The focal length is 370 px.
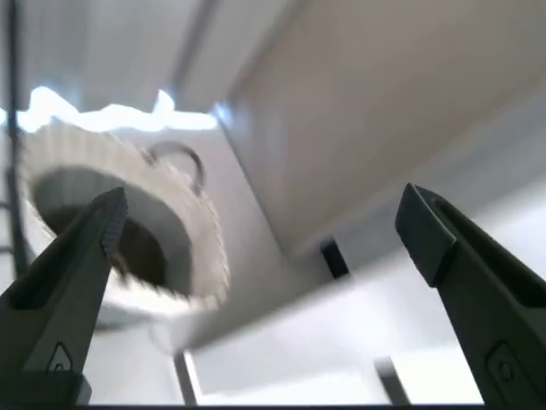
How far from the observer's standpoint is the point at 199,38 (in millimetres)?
1200

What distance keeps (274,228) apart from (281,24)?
2.635ft

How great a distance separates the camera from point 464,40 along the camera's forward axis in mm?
991

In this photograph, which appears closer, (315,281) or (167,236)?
(167,236)

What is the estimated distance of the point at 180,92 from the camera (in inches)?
54.85

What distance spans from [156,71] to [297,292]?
1.009 m

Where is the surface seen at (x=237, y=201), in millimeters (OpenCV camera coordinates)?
(-156, -17, 1582)

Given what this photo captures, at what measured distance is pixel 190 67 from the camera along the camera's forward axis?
4.282 ft

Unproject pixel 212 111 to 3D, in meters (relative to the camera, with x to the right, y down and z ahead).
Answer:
(-0.274, -0.422, 1.639)

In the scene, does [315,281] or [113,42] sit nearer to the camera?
[113,42]

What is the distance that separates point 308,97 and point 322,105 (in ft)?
0.220

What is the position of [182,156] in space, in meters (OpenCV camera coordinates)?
(-0.379, -0.203, 1.517)

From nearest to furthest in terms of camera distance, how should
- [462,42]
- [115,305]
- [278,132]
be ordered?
1. [115,305]
2. [462,42]
3. [278,132]

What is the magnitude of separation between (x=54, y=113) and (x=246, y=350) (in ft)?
3.140

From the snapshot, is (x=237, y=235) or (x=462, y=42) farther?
(x=237, y=235)

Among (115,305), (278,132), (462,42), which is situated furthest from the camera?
(278,132)

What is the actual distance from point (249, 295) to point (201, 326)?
251 millimetres

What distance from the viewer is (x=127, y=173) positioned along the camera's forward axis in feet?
3.045

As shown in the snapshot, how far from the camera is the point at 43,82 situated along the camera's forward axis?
1024 millimetres

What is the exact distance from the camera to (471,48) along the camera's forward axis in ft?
3.231

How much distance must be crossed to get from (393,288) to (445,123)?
719 mm

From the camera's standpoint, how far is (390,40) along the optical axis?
1122 millimetres

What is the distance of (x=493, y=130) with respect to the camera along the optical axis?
0.996 m
